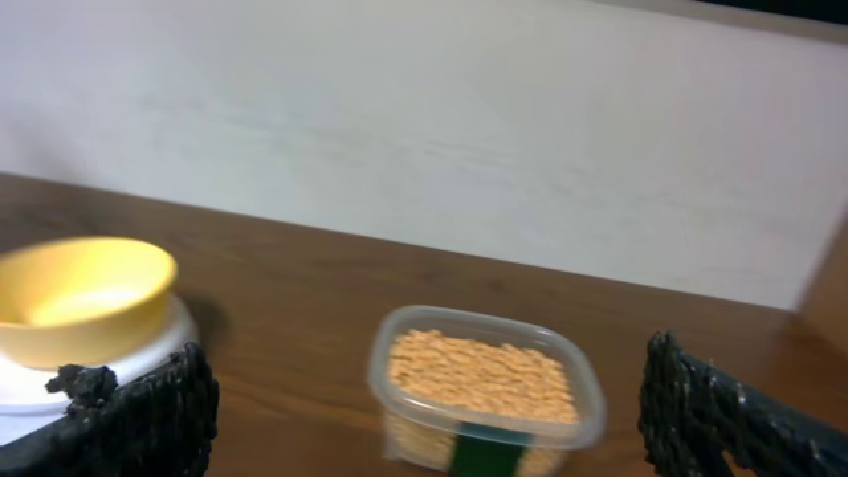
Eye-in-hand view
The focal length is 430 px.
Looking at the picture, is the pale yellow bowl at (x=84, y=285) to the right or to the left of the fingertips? Left
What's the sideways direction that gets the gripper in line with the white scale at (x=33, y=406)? Left
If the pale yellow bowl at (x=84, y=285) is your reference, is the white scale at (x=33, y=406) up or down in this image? Down
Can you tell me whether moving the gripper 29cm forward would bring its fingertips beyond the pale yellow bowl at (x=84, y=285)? Yes
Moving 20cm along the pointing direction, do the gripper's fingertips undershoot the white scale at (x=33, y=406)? No
